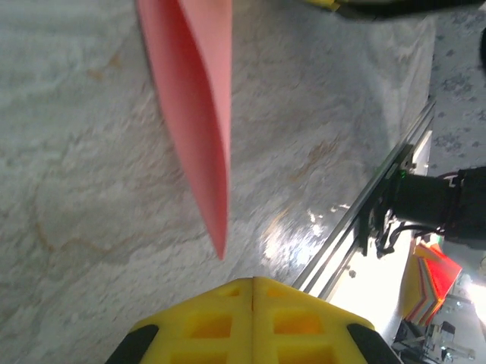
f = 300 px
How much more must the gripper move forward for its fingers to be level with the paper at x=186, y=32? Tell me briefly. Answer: About 4.9 cm, forward only.
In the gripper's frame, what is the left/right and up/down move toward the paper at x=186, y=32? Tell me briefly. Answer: Go 2.3 cm left and 7.5 cm up.
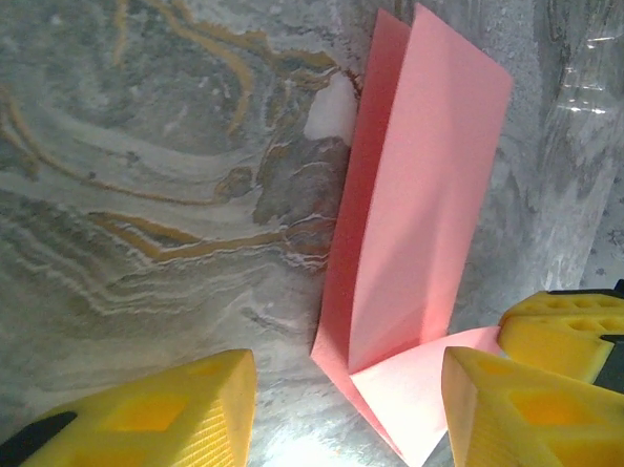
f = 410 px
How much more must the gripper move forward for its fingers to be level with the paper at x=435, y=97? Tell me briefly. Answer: About 6.8 cm, forward only.
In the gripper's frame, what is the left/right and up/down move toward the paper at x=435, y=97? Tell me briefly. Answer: Go 2.8 cm right and 4.9 cm up.
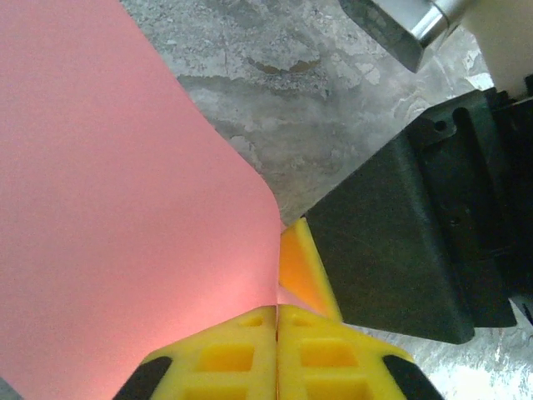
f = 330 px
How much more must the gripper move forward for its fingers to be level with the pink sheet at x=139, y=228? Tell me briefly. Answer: About 2.8 cm, forward only.
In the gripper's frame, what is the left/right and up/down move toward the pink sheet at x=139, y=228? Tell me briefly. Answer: Go 4.7 cm left and 1.4 cm up.
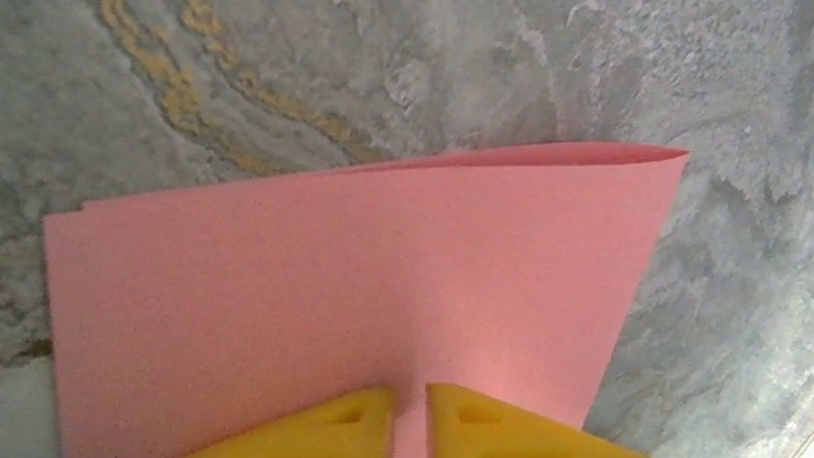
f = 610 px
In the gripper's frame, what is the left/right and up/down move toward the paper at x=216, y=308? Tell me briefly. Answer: Go 2.1 cm left and 3.2 cm up.
